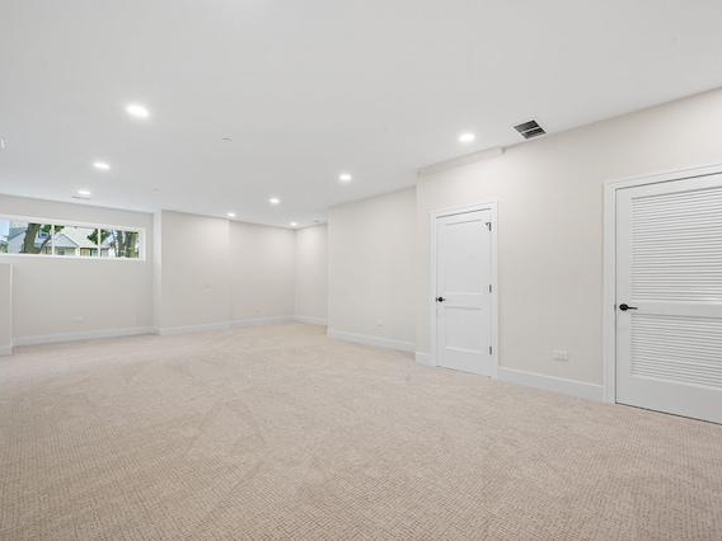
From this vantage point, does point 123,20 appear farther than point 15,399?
No

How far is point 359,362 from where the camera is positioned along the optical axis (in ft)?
17.0

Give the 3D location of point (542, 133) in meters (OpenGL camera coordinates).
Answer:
(2.05, 1.54, -3.74)

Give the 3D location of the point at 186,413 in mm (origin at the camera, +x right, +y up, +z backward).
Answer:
(-1638, -1348, -3282)

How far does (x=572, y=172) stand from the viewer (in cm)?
362

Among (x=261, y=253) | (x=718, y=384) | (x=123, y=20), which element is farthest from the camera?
(x=261, y=253)

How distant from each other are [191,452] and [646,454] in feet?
10.8

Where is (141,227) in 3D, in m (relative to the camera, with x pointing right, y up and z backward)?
(-5.13, 1.00, -8.23)

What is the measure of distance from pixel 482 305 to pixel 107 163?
5.47m

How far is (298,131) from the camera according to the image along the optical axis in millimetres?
3799

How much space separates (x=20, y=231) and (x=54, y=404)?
5184mm

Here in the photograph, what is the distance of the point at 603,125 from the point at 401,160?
2325 mm

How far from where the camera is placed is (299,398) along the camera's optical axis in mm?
3647

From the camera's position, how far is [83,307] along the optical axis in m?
7.37

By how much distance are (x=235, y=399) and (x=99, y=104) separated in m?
3.12

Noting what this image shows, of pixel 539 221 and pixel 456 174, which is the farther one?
pixel 456 174

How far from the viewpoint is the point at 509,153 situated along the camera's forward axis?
4138 millimetres

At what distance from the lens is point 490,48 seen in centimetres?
240

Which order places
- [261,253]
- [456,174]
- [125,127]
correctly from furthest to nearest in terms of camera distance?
[261,253]
[456,174]
[125,127]

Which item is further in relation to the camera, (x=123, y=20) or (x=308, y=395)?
(x=308, y=395)

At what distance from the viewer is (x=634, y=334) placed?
323 centimetres

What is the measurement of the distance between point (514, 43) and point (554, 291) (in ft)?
8.34

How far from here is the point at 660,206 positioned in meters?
3.11
